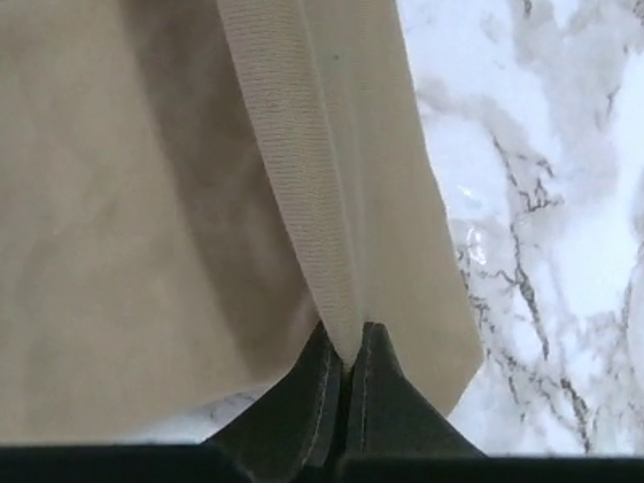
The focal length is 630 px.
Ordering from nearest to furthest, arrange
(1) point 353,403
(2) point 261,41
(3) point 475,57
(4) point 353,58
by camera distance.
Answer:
1. (1) point 353,403
2. (2) point 261,41
3. (4) point 353,58
4. (3) point 475,57

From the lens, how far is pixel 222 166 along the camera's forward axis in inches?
7.02

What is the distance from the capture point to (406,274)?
0.18m

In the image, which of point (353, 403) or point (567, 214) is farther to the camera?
point (567, 214)

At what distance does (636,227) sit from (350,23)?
0.396 feet

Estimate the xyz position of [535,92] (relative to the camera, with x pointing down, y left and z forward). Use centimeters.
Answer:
(-4.8, -6.8, 19.7)

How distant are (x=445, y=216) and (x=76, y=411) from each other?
12.0 centimetres

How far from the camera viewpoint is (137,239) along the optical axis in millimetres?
177

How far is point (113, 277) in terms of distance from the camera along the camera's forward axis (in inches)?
6.94

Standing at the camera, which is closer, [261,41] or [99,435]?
[261,41]

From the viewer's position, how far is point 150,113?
175 millimetres

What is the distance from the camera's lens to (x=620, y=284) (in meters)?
0.21

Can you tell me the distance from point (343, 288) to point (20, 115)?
0.10 metres

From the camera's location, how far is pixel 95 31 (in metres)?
0.17

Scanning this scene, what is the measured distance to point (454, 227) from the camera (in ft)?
0.65

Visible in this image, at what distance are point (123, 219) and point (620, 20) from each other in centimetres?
16.7

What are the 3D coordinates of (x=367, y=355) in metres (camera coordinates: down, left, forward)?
(0.021, -0.009, 0.119)

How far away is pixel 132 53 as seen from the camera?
0.17 metres

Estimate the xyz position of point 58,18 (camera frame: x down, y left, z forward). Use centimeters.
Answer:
(-5.7, 6.7, 17.0)

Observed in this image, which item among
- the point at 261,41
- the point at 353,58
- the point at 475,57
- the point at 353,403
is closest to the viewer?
the point at 353,403

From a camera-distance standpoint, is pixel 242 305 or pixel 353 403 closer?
pixel 353 403

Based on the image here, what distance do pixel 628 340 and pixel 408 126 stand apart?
0.363 ft
